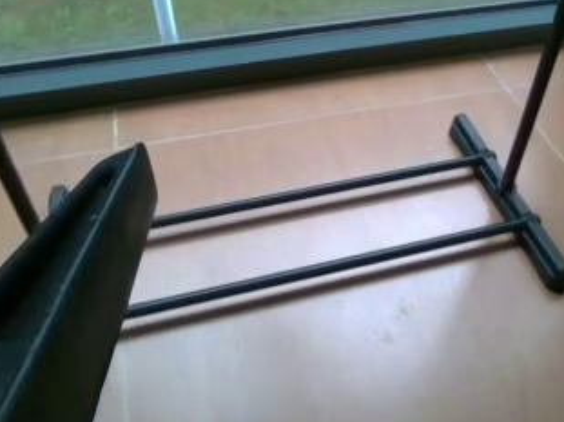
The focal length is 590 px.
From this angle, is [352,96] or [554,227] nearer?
[554,227]

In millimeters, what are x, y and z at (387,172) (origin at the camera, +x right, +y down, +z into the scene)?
(188, -68, 1048)

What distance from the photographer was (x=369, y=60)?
50.76 inches

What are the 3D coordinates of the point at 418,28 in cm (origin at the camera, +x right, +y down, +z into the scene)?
(30.8, -41.5, 131.0)

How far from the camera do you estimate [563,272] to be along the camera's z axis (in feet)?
2.91

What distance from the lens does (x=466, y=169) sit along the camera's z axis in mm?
1090

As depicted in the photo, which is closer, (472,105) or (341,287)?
(341,287)

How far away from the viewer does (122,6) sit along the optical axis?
118.5cm

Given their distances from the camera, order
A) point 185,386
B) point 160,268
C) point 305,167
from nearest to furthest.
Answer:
point 185,386
point 160,268
point 305,167

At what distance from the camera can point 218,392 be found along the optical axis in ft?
2.67

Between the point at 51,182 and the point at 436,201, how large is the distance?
0.68 metres

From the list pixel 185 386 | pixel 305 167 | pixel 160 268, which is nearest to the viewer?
pixel 185 386

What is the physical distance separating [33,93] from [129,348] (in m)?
0.57

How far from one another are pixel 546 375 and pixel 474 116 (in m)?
0.57

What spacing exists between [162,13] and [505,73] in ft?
2.48

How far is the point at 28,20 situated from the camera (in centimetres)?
116.7

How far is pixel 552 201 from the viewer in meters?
1.03

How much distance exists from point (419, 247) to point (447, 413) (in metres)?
0.26

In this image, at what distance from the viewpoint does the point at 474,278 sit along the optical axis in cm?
92.7

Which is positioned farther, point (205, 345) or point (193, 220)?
point (193, 220)

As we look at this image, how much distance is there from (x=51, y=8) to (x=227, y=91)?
36.7cm

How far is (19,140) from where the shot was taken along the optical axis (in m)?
1.16

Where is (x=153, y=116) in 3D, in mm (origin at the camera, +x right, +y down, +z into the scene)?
(-254, -188, 1198)
